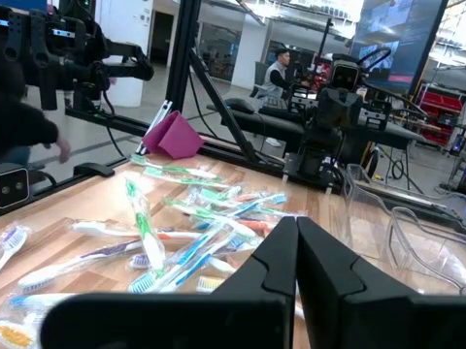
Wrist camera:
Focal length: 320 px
Looking down the gripper's axis, the fingertips are behind the toothbrush @ (38,279) by 0.14 m.
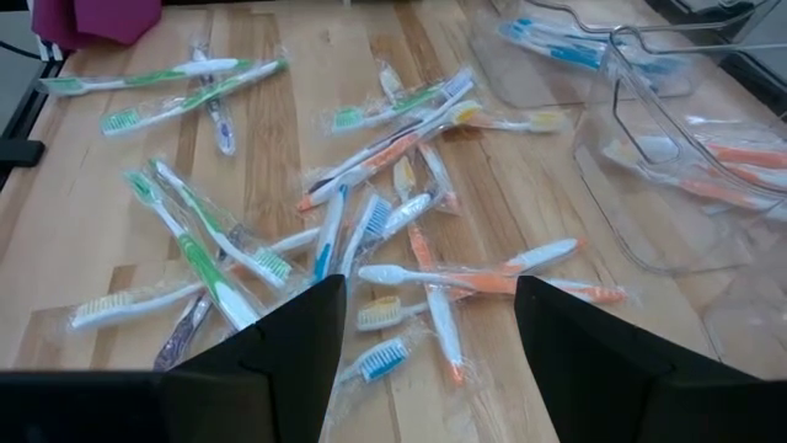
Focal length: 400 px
Looking down the gripper's axis, the fingertips are behind the toothbrush @ (64,85) by 0.30 m.
